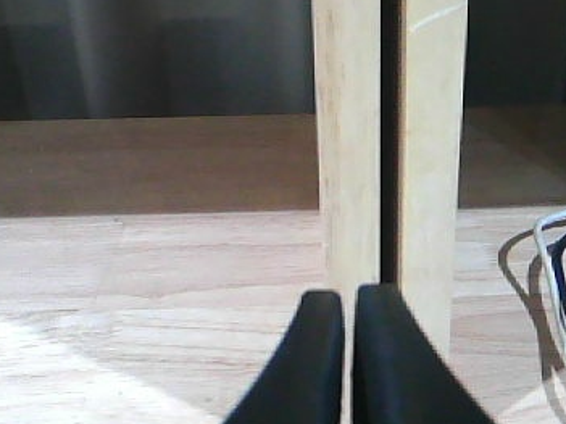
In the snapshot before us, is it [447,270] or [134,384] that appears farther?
[134,384]

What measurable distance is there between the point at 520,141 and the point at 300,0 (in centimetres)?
20.3

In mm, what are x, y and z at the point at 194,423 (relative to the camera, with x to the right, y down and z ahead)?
(-33, 81, 321)

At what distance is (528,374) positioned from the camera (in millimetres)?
333

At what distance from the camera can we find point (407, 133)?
230mm

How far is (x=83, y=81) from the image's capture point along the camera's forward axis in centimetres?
63.7

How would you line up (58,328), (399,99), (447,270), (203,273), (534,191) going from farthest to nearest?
(534,191) → (203,273) → (58,328) → (447,270) → (399,99)

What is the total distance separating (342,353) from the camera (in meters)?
0.098

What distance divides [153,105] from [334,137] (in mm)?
433

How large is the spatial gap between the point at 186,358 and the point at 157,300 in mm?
44

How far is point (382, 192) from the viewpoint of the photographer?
9.73 inches

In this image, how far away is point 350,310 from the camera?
21.5 centimetres

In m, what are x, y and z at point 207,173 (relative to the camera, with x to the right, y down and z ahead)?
(-0.045, -0.024, 0.487)

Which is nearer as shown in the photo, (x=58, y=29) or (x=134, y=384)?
(x=134, y=384)

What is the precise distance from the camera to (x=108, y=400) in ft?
1.096

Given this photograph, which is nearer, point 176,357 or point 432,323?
point 432,323

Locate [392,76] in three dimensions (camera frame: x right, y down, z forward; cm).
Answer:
(3.2, -3.9, 22.7)

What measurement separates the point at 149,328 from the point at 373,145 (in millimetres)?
178

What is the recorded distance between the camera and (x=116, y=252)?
1.382 feet

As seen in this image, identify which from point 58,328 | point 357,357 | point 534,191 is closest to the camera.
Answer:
point 357,357

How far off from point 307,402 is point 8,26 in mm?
598

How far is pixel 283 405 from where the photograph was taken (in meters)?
0.086

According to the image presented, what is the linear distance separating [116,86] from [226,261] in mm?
277
